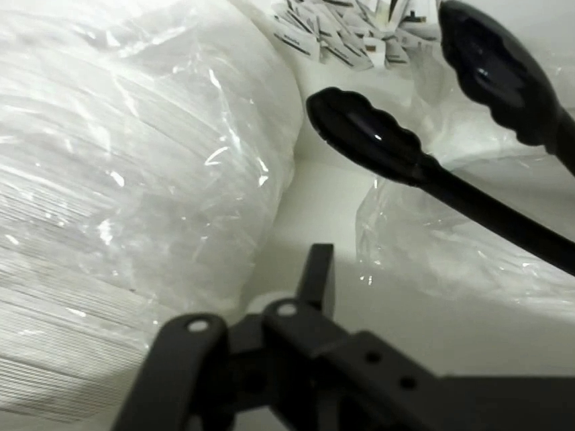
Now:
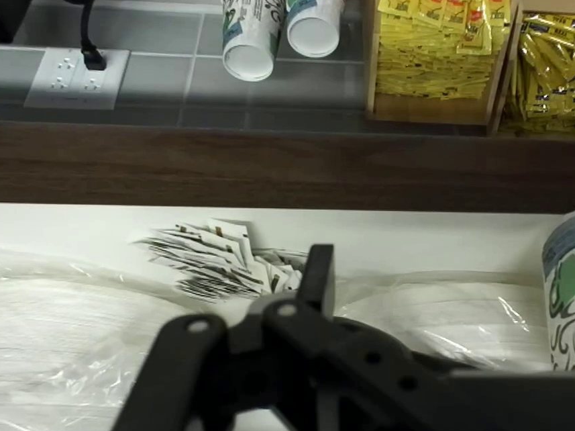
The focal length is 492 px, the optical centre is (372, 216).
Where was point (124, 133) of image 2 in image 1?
out of view
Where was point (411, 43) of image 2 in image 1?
out of view
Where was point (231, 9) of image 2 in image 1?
out of view
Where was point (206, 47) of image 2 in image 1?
out of view
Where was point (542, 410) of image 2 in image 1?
on the gripper
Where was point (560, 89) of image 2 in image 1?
out of view
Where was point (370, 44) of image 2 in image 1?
out of view
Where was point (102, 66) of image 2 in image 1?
out of view
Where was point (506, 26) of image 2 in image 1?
out of view
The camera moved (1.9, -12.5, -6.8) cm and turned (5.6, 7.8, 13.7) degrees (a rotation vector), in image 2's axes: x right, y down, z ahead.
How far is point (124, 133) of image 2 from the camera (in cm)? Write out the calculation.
In image 1: out of view, so can't triangulate
Depth by eye: about 29.5 cm
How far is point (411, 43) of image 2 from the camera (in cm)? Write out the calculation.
In image 1: out of view, so can't triangulate
Depth by eye: about 57.8 cm
